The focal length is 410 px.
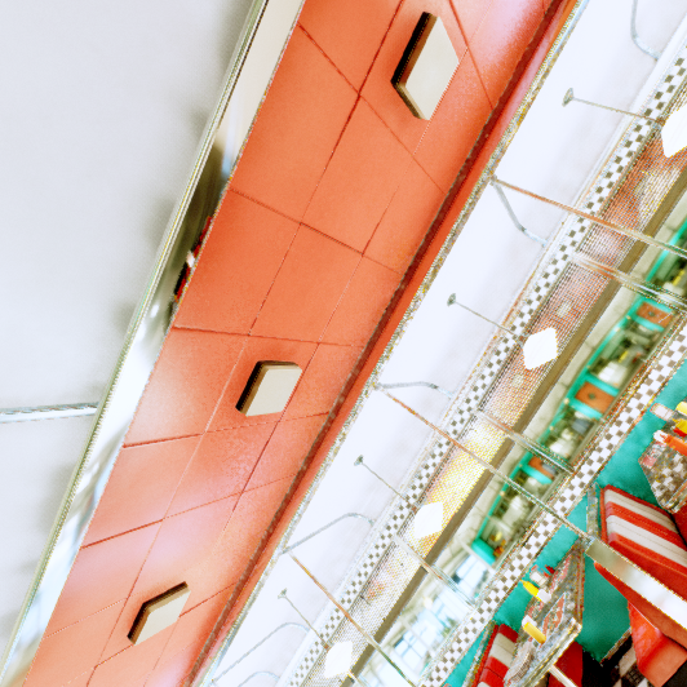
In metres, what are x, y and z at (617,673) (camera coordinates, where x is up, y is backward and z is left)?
(-3.22, -3.77, -2.68)

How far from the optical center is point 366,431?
13.8ft

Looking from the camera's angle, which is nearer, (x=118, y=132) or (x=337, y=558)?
(x=118, y=132)

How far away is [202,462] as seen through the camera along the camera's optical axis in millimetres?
2637

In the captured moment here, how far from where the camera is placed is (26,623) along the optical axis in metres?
1.92

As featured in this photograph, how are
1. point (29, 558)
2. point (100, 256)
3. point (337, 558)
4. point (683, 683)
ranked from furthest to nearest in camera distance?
point (337, 558) → point (683, 683) → point (29, 558) → point (100, 256)

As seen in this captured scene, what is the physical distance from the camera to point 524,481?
4505 millimetres

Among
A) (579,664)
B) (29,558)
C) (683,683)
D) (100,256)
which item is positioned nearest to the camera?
(100,256)

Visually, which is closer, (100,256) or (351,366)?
(100,256)

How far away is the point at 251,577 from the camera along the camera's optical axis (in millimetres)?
3938

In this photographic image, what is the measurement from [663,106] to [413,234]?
320 centimetres

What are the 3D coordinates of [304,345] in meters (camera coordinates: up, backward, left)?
(-0.02, -2.78, 0.25)

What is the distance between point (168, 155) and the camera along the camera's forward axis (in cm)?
143

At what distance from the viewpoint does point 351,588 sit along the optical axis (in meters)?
5.55

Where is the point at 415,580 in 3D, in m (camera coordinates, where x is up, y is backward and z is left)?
(-2.98, -5.05, -0.92)

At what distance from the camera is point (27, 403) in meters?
1.51

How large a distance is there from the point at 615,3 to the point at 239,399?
169 inches

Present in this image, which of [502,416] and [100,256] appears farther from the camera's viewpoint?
[502,416]

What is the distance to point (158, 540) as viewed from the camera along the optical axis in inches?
107

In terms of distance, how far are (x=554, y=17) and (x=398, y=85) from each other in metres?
1.61

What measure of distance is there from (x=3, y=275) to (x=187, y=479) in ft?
5.61

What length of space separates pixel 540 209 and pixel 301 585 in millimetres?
5464

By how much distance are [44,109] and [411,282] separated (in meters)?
2.47
